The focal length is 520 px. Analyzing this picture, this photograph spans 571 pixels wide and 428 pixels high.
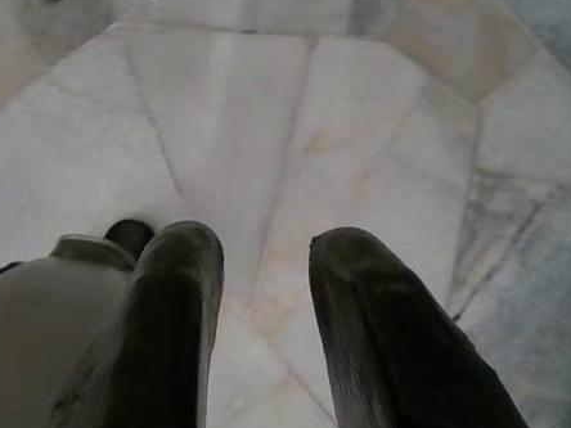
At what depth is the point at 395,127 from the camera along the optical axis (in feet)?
2.176

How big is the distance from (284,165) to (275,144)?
0.090ft

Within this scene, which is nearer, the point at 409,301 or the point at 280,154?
the point at 409,301

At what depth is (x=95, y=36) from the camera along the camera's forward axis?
0.593 meters

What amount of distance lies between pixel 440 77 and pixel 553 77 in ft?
0.501

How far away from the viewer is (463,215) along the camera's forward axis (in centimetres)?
68.8

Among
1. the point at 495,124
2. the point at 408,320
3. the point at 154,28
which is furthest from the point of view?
the point at 495,124

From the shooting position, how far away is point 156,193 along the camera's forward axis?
620 millimetres

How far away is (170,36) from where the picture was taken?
607 millimetres

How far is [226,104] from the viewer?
625 mm

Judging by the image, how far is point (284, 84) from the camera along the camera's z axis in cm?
63.5

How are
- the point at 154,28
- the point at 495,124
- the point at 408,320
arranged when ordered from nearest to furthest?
the point at 408,320 < the point at 154,28 < the point at 495,124

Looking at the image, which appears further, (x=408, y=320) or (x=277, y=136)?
(x=277, y=136)

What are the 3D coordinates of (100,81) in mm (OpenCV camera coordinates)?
(-218, -156, 598)

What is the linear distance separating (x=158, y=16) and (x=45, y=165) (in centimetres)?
22.1

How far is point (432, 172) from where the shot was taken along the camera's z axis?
2.220ft

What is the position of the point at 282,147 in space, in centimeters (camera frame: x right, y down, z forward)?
(-0.5, -8.2, 64.2)

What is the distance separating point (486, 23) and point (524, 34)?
0.052 m

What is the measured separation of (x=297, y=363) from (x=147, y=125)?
0.351 metres

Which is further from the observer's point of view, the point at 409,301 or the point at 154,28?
the point at 154,28

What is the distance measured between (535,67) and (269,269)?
0.426m

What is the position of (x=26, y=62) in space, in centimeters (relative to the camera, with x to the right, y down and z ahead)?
(-30.1, -17.6, 58.2)

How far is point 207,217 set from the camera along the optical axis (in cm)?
63.3
